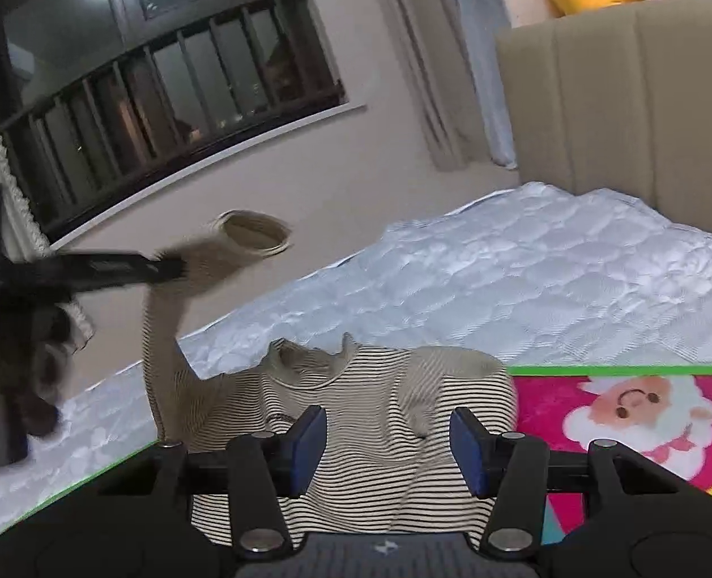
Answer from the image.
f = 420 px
Input: Determine whether the sweater near (x=370, y=415) is located at a distance greater than 20 centimetres from the camera. Return a boolean.
Output: true
Input: What's the camera's distance to the mat near (x=664, y=420) in cm?
Output: 23.3 centimetres
Input: What's the z-distance of the point at (x=502, y=262) from the camera in cm?
Output: 53.0 centimetres
Input: which one closer to camera, the point at (x=381, y=287) or the point at (x=124, y=29)?
Output: the point at (x=381, y=287)
